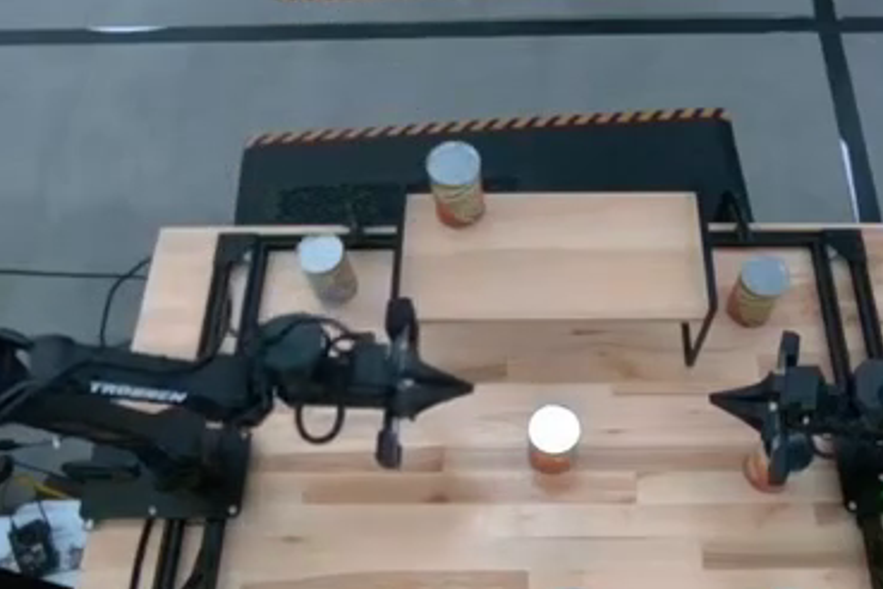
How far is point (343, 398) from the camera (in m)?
0.821
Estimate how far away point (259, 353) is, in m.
0.752
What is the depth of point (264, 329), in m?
0.763
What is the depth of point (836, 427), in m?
0.871
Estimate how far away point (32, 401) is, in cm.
70.5
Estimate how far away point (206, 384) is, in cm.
79.0
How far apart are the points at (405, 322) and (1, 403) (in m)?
0.380
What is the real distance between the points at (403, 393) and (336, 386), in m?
0.071
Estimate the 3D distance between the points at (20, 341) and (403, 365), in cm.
36.1
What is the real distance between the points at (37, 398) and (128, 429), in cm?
14.1
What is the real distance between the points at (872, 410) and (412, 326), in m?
0.516
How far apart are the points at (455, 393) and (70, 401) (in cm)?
39.7
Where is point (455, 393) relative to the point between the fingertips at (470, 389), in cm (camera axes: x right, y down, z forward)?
-1.5, 0.5, -0.9
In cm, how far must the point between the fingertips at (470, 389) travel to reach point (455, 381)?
1.8
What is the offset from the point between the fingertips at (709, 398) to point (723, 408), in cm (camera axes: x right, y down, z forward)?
1.5, 1.1, -1.2
